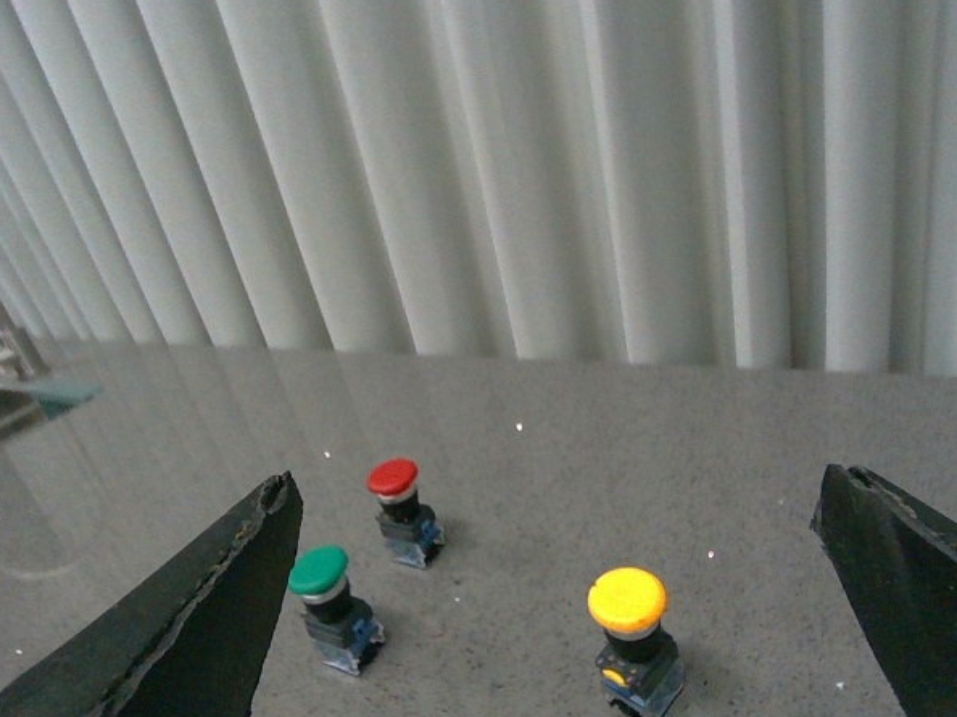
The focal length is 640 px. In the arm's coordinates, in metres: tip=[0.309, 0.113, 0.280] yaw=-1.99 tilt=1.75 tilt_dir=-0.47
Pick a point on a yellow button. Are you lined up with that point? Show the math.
Yellow button: at (630, 629)
Where the gripper would land if lowered straight down: below the image
Error right in the image ≈ 0.019 m
Error up in the image ≈ 0.156 m
Image right, in the arm's axes = (cos(yaw), sin(yaw)) = (cos(-1.99), sin(-1.99)) = (-0.407, -0.913)
Image up, in the arm's axes = (-sin(yaw), cos(yaw)) = (0.913, -0.407)
Move = error right · image right + error up · image up = 0.019 · (-0.407, -0.913) + 0.156 · (0.913, -0.407) = (0.135, -0.081) m
New position = tip + move = (0.309, 0.113) + (0.135, -0.081) = (0.444, 0.032) m
Distance to move = √(0.135² + (-0.081)²) = 0.157 m
Lined up (within 0.02 m)? 0.157 ≥ 0.02, so no
